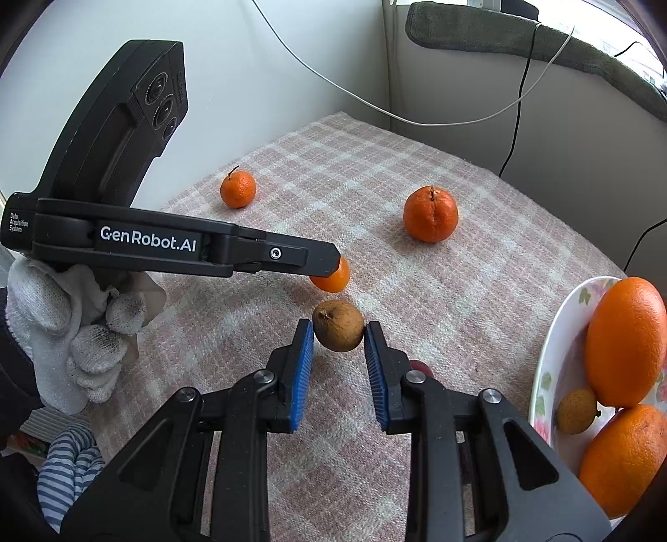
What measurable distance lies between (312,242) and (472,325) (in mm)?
107

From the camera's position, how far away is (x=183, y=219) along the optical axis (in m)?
0.071

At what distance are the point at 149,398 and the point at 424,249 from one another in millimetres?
227

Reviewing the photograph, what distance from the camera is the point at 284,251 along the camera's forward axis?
115mm

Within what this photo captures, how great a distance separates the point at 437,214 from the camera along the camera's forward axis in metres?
0.162

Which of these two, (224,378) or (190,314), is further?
(190,314)

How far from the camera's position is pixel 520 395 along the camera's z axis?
0.105m

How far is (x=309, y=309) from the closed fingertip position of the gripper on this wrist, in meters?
0.037

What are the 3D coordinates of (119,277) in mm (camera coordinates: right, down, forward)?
(-112, 7, 98)

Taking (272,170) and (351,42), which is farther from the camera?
(351,42)

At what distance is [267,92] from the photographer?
0.279 meters

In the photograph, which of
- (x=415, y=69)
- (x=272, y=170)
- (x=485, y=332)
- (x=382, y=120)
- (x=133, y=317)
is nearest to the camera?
(x=133, y=317)

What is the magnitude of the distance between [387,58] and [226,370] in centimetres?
51.5

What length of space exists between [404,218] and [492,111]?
263mm

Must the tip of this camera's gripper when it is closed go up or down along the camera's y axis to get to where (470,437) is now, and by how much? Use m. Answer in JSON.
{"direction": "down", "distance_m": 0.018}

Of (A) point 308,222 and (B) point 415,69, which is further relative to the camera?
(B) point 415,69

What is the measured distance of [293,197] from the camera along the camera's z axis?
0.236m

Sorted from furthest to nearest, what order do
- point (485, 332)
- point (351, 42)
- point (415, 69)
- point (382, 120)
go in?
1. point (382, 120)
2. point (415, 69)
3. point (351, 42)
4. point (485, 332)

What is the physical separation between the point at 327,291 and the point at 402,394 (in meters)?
0.087

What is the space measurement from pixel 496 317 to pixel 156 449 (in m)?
0.179

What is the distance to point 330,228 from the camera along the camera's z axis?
0.204 meters

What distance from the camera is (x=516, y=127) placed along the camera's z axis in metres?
0.247

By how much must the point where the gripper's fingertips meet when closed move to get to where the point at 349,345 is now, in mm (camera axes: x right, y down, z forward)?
(6, 2, -13)

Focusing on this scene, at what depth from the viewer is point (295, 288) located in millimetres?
172

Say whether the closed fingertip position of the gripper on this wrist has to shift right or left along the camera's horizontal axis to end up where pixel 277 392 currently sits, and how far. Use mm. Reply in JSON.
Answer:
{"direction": "left", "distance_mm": 20}

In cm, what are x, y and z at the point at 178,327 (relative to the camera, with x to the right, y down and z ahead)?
(-11.6, 4.8, 16.0)

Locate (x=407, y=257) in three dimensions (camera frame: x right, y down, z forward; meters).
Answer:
(0.051, -0.005, 0.177)
